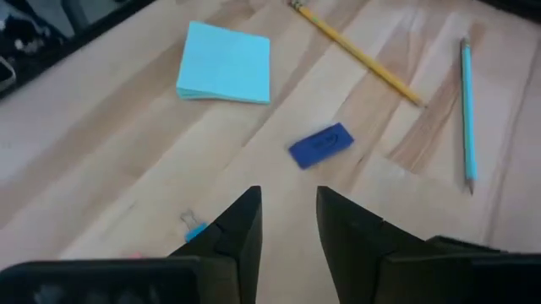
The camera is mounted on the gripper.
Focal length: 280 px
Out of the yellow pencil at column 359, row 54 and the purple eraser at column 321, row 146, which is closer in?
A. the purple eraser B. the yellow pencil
A
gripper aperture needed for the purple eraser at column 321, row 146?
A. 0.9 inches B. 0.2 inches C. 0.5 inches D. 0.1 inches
A
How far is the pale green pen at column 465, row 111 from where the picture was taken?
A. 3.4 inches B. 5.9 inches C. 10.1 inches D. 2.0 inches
C
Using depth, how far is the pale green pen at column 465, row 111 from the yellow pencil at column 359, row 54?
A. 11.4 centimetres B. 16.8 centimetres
A
